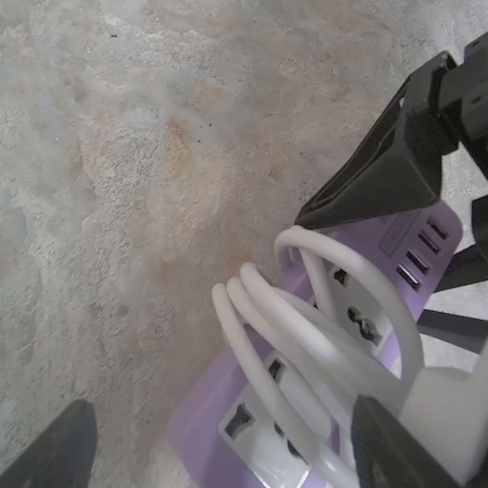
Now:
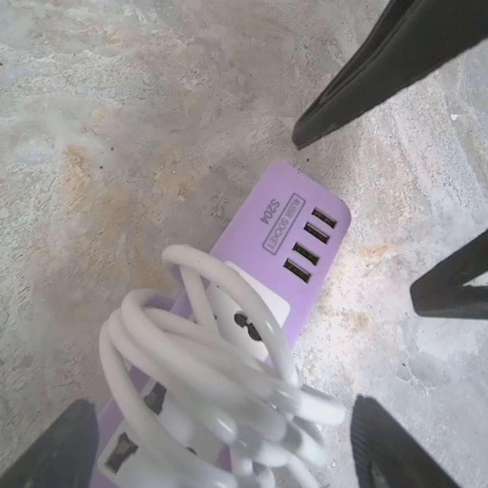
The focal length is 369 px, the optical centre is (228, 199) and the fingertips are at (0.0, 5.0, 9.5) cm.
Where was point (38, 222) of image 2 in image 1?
[140, 185]
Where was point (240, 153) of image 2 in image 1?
[330, 143]
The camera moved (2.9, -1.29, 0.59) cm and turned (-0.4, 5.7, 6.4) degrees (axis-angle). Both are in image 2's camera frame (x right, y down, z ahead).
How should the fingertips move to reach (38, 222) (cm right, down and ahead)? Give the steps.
Same point in image 1: (140, 185)
Lens distortion: small
Corrected for the turn = (140, 185) rotated by (0.4, -5.7, -6.4) degrees = (99, 194)
Parallax in x = 99 - 38 = 61 px
Pixels from centre = 99 - 228 = -129 px
Depth = (focal length * move right - pixels from centre * move ahead) / parallax = (369 * 2.9 - (-129) * 0.59) / 61 = (1070.1 - (-76.11)) / 61 = 1146.21 / 61 = 18.8 cm
Right of the camera = (x - centre x) * depth / focal length = (38 - 228) * 18.8 / 369 = -9.7 cm
Down from the camera = (y - centre y) * depth / focal length = (222 - 199) * 18.8 / 369 = 1.2 cm
Offset = (right, down, depth) - fingertips = (-9.7, 1.2, 18.8) - (0.0, 5.0, 9.5) = (-9.7, -3.8, 9.3) cm
Between the fingers? no
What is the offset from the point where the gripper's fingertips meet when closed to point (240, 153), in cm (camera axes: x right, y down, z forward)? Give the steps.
Same point in image 1: (330, 143)
Lens distortion: small
Corrected for the turn = (330, 143) rotated by (0.4, -5.7, -6.4) degrees = (285, 133)
Parallax in x = 285 - 240 = 45 px
Pixels from centre = 285 - 228 = 57 px
Depth = (focal length * move right - pixels from centre * move ahead) / parallax = (369 * 2.9 - 57 * 0.59) / 45 = (1070.1 - 33.63) / 45 = 1036.47 / 45 = 23.0 cm
Right of the camera: about 0.7 cm
Down from the camera: about -2.6 cm
Offset = (right, down, depth) - fingertips = (0.7, -2.6, 23.0) - (0.0, 5.0, 9.5) = (0.7, -7.6, 13.5) cm
Between the fingers? no
